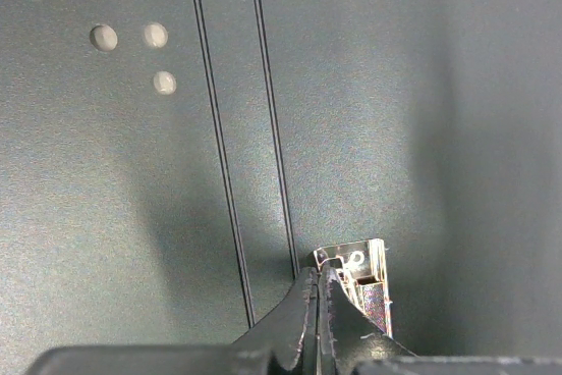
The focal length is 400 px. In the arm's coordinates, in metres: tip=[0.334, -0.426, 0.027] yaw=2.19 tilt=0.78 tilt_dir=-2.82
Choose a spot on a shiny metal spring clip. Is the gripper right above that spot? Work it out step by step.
Shiny metal spring clip: pixel (354, 275)
Spot straight below the gripper: (312, 275)
Offset right in the image ≈ 0.017 m
Offset up in the image ≈ -0.001 m
Image right, in the arm's axes = (cos(yaw), sin(yaw)) = (cos(2.19), sin(2.19)) = (-0.580, 0.814)
Image up, in the arm's axes = (-sin(yaw), cos(yaw)) = (-0.814, -0.580)
Move = offset right × image right + offset up × image up = 0.017 × (-0.580, 0.814) + (-0.001) × (-0.814, -0.580) = (-0.009, 0.014) m
Target = tip + move = (0.334, -0.426) + (-0.009, 0.014) = (0.325, -0.412) m
Distance to move = √((-0.009)² + 0.014²) = 0.017 m
Lined up (within 0.02 m)? 0.017 < 0.02, so yes
